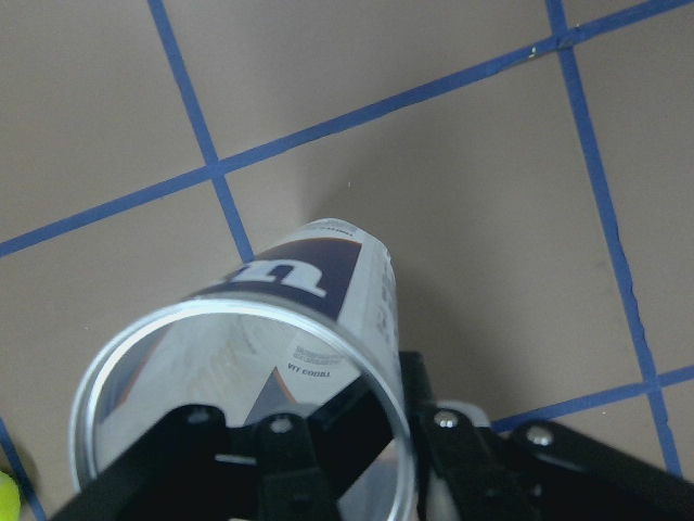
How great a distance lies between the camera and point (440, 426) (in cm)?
11.4

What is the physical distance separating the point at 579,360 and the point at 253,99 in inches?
11.34

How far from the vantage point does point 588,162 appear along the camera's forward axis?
0.333m

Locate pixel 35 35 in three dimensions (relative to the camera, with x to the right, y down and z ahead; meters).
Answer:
(-0.221, -0.154, 0.348)

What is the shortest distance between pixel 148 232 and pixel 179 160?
57 mm

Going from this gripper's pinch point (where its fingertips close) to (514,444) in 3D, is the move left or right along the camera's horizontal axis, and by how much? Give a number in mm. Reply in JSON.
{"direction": "right", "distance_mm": 21}

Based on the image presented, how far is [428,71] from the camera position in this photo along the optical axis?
0.332 m

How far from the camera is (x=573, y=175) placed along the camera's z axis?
33.5 centimetres

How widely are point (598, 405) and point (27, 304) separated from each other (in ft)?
1.388

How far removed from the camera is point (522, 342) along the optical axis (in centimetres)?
35.4

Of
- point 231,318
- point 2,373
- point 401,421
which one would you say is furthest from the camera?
point 2,373

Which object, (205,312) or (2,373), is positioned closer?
(205,312)

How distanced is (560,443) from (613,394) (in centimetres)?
29.2

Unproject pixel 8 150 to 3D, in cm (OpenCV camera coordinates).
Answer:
(-25.0, -7.8, 36.2)

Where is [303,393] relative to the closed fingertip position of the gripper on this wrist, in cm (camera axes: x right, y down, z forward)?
(-3.5, 2.1, 6.4)

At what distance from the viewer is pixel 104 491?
89 millimetres

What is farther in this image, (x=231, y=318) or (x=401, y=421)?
(x=231, y=318)

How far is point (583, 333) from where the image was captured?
35.0 centimetres

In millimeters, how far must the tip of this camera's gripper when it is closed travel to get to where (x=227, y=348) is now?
72

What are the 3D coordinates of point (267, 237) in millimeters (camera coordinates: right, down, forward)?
(-62, -15, 357)

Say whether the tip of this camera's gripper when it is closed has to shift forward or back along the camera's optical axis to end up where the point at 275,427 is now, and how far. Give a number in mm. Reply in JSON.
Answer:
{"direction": "back", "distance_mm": 49}

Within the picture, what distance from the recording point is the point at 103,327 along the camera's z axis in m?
0.377

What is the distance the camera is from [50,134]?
0.358 m

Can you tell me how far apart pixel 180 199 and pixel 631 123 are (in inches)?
12.08

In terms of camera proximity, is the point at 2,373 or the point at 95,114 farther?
the point at 2,373

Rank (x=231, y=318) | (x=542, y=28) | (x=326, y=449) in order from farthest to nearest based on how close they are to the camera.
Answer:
(x=542, y=28)
(x=231, y=318)
(x=326, y=449)

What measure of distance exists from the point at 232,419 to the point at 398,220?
19.5cm
